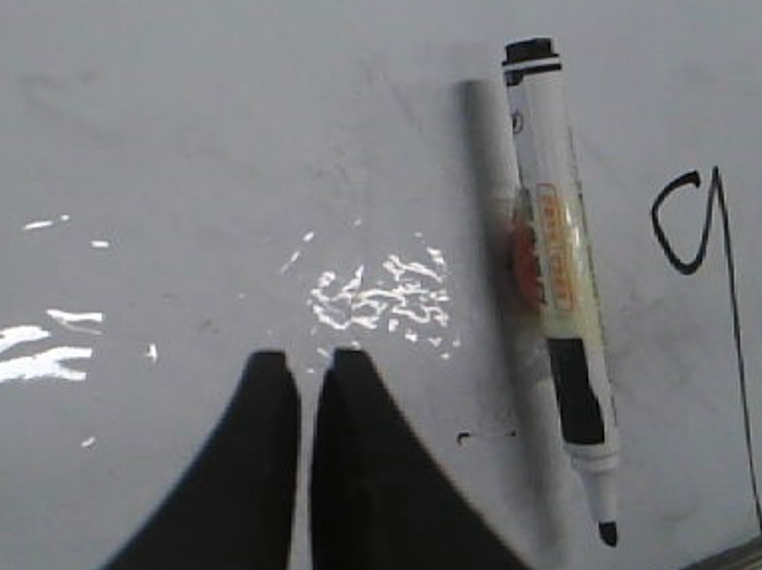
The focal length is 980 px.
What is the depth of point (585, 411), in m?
0.272
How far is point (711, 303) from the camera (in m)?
0.333
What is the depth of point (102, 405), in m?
0.215
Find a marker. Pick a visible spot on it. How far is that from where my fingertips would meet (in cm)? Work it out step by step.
Where the fingertips would meet: pixel (311, 421), depth ≈ 11.6 cm
Marker: pixel (533, 66), depth ≈ 26.8 cm
Ahead = object depth - fingertip depth = 26.8 - 11.6 = 15.2 cm
Right of the fingertips ≈ 6.0 cm
Down from the fingertips ≈ -5.3 cm
Total distance = sqrt(ahead^2 + right^2 + down^2) = sqrt(15.2^2 + 6.0^2 + (-5.3)^2) = 17.2 cm
